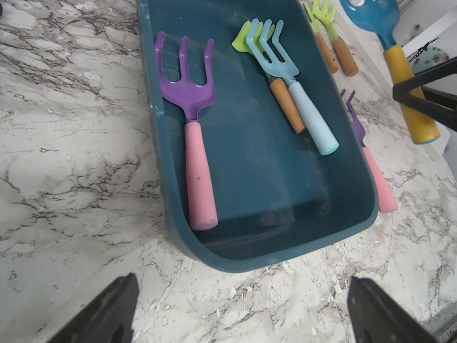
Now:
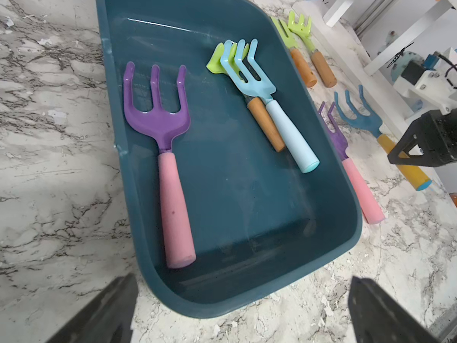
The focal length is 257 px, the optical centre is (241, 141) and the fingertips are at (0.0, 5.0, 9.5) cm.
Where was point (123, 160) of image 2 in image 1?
[159, 121]
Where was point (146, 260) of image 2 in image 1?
[177, 214]
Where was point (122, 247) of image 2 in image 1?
[149, 206]
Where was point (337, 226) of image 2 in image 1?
[352, 208]
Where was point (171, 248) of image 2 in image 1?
[195, 211]
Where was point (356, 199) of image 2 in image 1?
[373, 184]
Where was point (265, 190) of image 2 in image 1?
[283, 169]
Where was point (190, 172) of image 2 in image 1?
[213, 144]
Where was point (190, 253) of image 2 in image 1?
[213, 217]
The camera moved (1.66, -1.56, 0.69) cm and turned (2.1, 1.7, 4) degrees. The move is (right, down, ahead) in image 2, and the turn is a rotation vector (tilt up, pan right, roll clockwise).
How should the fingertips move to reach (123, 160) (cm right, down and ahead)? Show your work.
In image 1: (159, 121)
Lens distortion: small
Without the rotation = (159, 121) rotated by (-2.1, -1.7, -4) degrees = (150, 136)
Parallax in x = 150 - 123 = 27 px
Pixels from centre = 150 - 241 = -91 px
Depth = (focal length · move right - pixels from centre · move ahead) / parallax = (257 · 1.66 - (-91) · 0.69) / 27 = (426.62 - (-62.79)) / 27 = 489.41 / 27 = 18.1 cm
Right of the camera = (x - centre x) · depth / focal length = (123 - 241) · 18.1 / 257 = -8.3 cm
Down from the camera = (y - centre y) · depth / focal length = (160 - 141) · 18.1 / 257 = 1.3 cm
From the fingertips = (right, down, depth) - fingertips = (-8.3, 1.3, 18.1) - (0.0, 5.0, 9.5) = (-8.3, -3.7, 8.6) cm
Between the fingers? no
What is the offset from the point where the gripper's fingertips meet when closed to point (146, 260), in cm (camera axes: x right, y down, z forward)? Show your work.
In image 1: (177, 214)
Lens distortion: small, but non-square pixels can throw off triangulation
Depth ≈ 16.2 cm
Right of the camera ≈ -6.0 cm
Down from the camera ≈ 7.0 cm
From the fingertips = (right, down, depth) - fingertips = (-6.0, 7.0, 16.2) - (0.0, 5.0, 9.5) = (-6.0, 2.0, 6.7) cm
Between the fingers? no
